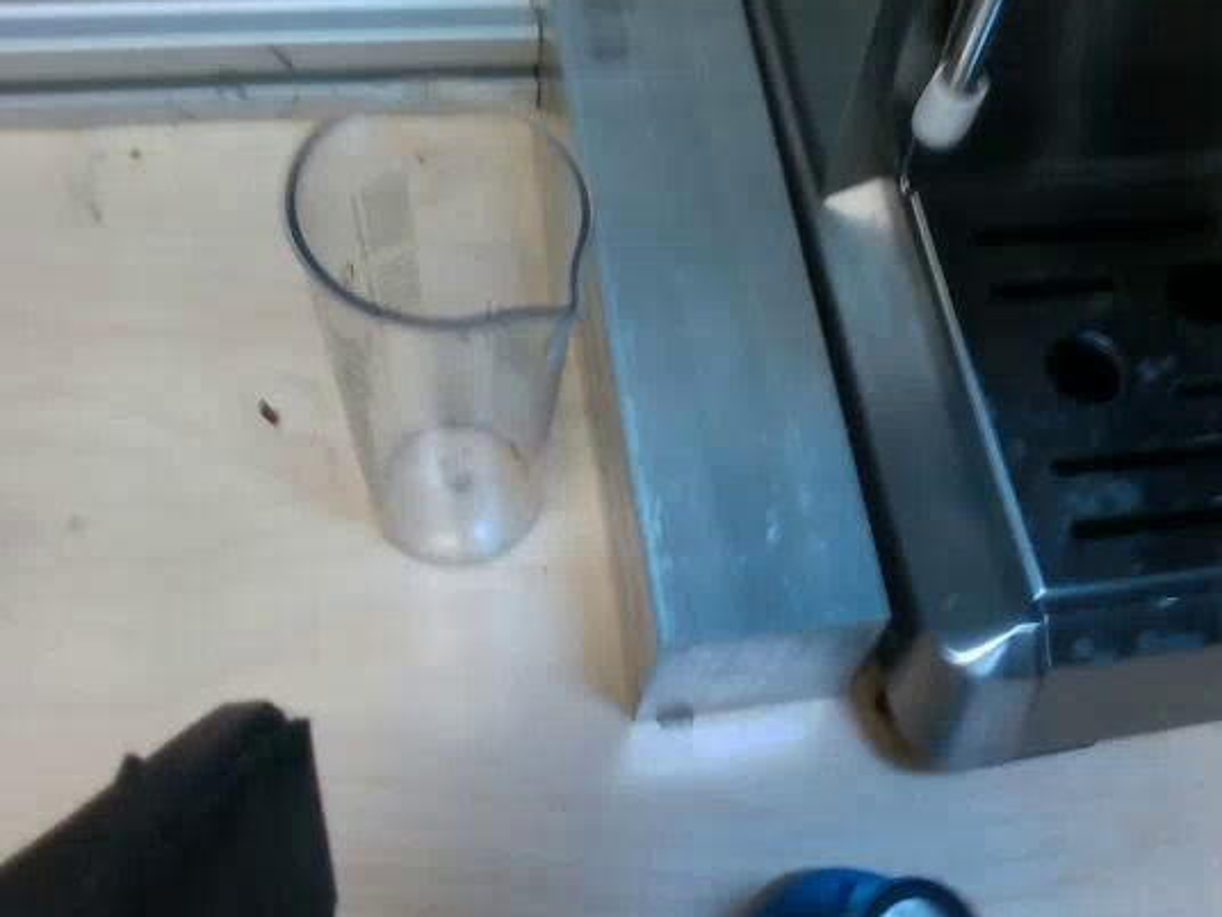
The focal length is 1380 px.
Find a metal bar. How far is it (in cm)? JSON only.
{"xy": [719, 402], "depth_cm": 30.7}
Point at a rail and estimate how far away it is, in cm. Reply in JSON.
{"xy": [251, 14], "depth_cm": 36.1}
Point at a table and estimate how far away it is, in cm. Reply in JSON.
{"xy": [137, 493], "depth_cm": 32.9}
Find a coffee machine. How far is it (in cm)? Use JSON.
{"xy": [1186, 425], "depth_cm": 31.8}
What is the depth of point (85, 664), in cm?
30.9
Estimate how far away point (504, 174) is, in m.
0.275
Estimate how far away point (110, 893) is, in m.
0.083
